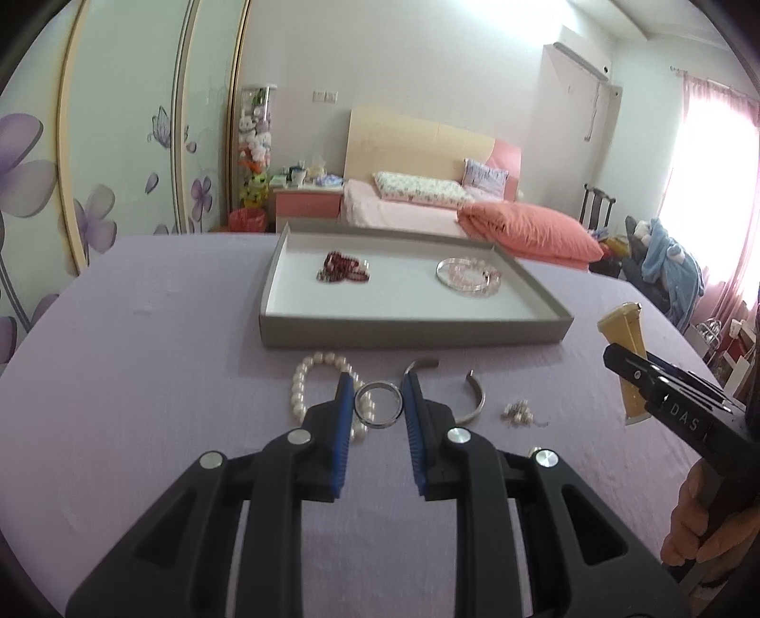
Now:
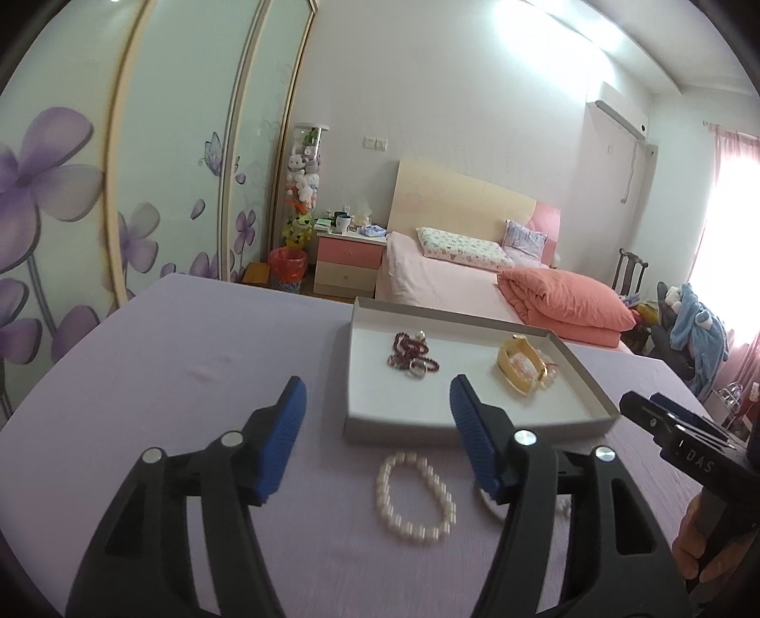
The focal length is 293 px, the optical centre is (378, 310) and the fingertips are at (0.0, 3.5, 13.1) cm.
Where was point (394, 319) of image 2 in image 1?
[327, 240]
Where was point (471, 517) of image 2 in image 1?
[396, 420]
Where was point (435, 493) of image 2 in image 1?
[354, 390]
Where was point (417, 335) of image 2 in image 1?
[349, 252]
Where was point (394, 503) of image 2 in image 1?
[309, 401]
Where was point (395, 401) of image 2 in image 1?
[318, 302]
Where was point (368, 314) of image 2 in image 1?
[300, 237]
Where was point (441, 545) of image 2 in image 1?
[361, 447]
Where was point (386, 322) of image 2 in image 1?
[319, 243]
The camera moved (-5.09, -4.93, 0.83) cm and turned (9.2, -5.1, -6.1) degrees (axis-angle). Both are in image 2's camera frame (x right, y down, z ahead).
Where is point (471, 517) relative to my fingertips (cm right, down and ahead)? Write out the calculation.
Same point in image 1: (396, 420)
Lens distortion: too large to triangulate
Depth ≈ 17.3 cm
Right of the camera ≈ 7.1 cm
Down from the camera ≈ 15.7 cm
From the fingertips = (right, down, depth) − fingertips = (7.1, 15.7, 17.3) − (0.0, 3.5, 13.1) = (7.1, 12.2, 4.2) cm
Would closing now pinch that exact spot? no
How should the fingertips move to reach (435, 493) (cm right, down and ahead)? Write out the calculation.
Same point in image 1: (354, 390)
Lens distortion: too large to triangulate
Depth ≈ 18.8 cm
Right of the camera ≈ 4.3 cm
Down from the camera ≈ 13.9 cm
From the fingertips = (right, down, depth) − fingertips = (4.3, 13.9, 18.8) − (0.0, 3.5, 13.1) = (4.3, 10.4, 5.7) cm
Would closing now pinch that exact spot? no
